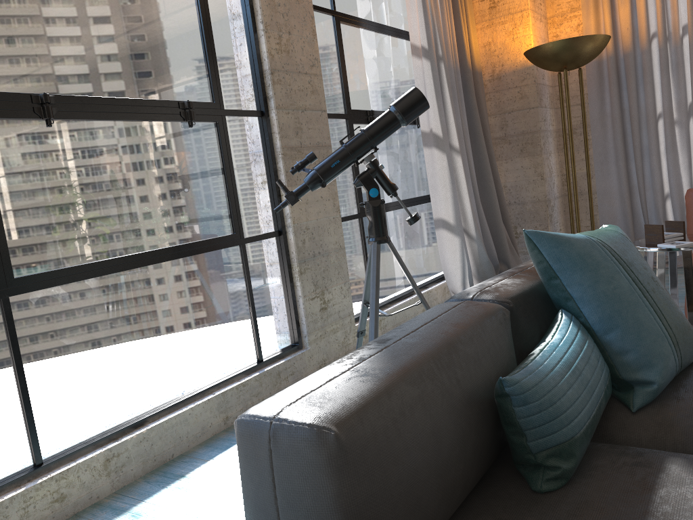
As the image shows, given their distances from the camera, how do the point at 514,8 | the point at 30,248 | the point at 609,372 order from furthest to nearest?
the point at 514,8 → the point at 30,248 → the point at 609,372

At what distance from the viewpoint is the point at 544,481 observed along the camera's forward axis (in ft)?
3.83

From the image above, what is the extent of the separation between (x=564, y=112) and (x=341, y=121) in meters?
1.97

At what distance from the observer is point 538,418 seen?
3.84 ft

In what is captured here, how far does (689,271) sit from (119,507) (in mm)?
2295

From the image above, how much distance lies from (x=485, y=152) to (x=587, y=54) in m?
0.99

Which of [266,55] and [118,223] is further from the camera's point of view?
[266,55]

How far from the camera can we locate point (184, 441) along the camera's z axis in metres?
2.53

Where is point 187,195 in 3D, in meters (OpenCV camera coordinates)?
(-0.71, -0.29, 2.68)

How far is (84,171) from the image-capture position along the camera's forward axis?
89.5 inches

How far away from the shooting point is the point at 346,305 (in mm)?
3552

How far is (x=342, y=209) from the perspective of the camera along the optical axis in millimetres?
3675

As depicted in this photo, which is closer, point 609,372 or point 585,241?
point 609,372

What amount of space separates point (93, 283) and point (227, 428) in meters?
0.91

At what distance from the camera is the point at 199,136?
2.75 meters

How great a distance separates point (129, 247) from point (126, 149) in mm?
398

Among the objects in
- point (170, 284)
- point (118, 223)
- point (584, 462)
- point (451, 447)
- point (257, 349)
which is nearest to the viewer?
point (451, 447)

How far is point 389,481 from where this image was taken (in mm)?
930

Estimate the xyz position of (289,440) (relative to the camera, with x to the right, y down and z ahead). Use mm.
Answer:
(-83, 266, 885)

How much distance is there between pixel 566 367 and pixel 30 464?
1.80m

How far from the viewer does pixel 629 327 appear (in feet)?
5.01

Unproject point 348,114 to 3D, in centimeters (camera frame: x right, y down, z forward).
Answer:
(1, -91, 376)

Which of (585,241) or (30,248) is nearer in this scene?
(585,241)
